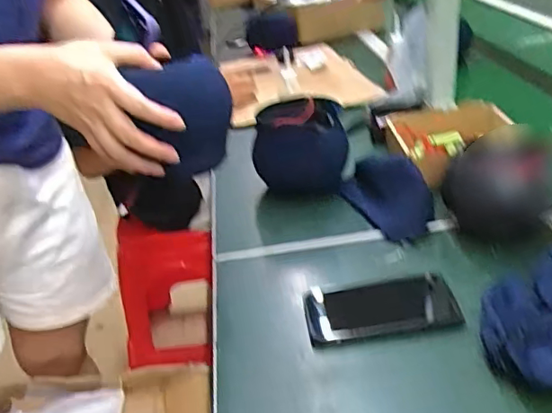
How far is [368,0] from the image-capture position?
1.444 metres

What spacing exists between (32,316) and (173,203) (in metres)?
0.462

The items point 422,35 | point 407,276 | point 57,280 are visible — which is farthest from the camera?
point 422,35

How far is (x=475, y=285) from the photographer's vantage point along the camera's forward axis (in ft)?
1.841

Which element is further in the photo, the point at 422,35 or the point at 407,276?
the point at 422,35

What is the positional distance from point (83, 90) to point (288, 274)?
29.0 cm

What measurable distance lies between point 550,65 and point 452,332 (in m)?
1.149

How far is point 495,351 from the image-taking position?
47.6 centimetres

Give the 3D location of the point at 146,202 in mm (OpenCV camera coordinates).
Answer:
(-298, -9, 1280)

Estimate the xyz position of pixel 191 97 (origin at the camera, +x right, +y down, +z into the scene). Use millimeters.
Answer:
(-82, -105, 536)

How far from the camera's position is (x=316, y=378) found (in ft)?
1.625

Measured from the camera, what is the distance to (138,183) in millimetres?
1246

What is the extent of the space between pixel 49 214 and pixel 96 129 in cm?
34.3

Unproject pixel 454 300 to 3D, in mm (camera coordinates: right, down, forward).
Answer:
(173, 91, 537)

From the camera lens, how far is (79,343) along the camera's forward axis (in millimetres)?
1029

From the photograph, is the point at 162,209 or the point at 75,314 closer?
the point at 75,314

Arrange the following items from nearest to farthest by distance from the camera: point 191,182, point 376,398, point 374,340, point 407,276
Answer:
point 376,398 < point 374,340 < point 407,276 < point 191,182

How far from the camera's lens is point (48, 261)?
32.47 inches

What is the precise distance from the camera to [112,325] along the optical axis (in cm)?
186.2

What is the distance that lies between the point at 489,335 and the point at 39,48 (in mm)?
487

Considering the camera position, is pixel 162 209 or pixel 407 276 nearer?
pixel 407 276

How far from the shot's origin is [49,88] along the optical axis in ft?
1.661

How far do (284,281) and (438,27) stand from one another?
689 millimetres
